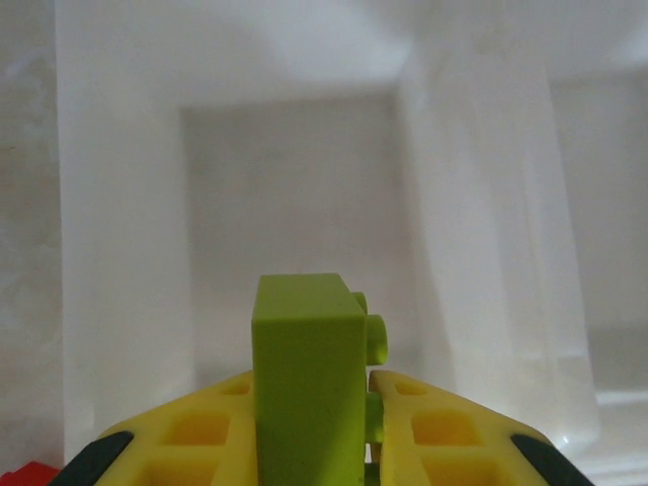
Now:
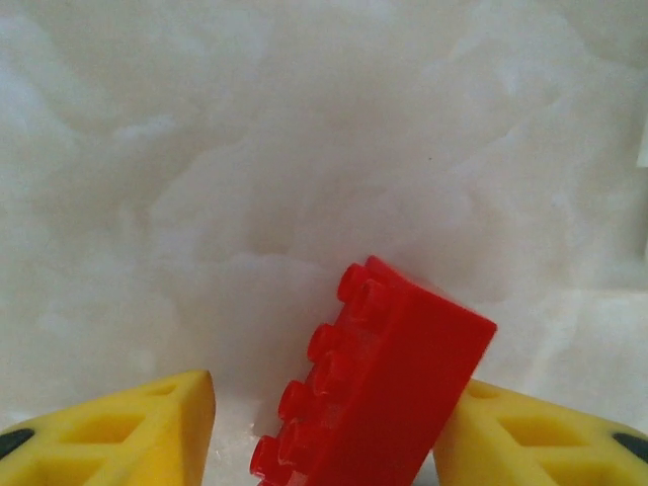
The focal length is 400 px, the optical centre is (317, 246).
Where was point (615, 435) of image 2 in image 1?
on the gripper
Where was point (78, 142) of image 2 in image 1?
out of view
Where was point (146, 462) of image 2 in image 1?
on the gripper
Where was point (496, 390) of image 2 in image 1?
on the gripper
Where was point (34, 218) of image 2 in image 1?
out of view
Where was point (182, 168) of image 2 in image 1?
out of view
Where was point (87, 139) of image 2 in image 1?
out of view
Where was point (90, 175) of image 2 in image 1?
out of view
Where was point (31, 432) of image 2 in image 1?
on the gripper
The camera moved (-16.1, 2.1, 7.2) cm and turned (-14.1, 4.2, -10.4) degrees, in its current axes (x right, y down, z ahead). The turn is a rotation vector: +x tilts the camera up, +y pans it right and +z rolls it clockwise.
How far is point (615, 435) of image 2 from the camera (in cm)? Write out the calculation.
Match in image 1: it moves with the camera, so can't triangulate
Depth ≈ 6.3 cm
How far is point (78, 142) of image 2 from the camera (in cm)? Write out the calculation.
Match in image 1: out of view, so can't triangulate
Depth ≈ 8.9 cm
